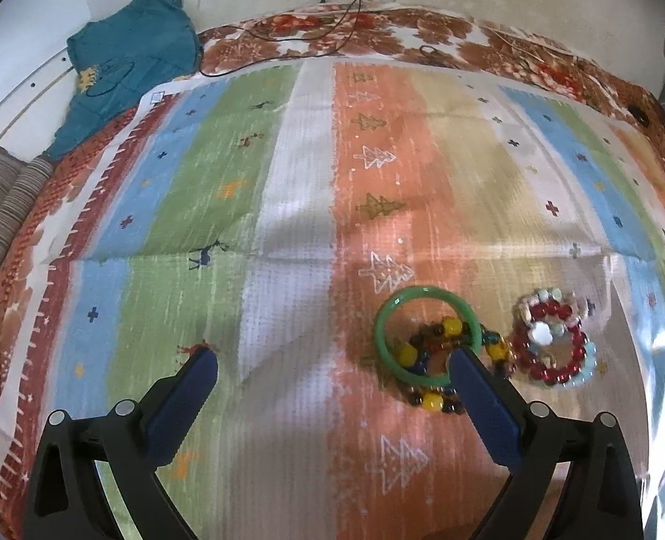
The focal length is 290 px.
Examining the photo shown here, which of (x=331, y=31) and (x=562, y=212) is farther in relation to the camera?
(x=331, y=31)

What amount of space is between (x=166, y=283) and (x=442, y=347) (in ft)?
0.725

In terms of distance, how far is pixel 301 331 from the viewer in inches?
7.45

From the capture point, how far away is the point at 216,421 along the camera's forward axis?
15.7 centimetres

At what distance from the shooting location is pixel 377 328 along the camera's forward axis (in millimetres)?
187

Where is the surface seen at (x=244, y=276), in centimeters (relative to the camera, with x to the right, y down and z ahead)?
(-6.6, 0.5, 20.9)

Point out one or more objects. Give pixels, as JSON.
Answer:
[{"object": "dark red bead bracelet", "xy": [556, 373]}, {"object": "teal garment", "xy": [128, 61]}, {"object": "green bangle", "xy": [391, 316]}]

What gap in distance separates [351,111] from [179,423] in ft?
1.173

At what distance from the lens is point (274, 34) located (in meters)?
0.511

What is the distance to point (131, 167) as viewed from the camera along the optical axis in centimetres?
31.2

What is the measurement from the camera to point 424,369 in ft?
0.574

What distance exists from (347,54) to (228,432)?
0.610m

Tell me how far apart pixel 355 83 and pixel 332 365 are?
0.389 meters

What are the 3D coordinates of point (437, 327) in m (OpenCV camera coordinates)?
(0.074, 0.040, 0.188)

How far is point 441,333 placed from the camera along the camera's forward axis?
18.6 centimetres

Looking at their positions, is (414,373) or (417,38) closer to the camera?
(414,373)

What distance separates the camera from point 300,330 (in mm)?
190

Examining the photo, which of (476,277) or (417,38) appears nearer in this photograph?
(476,277)
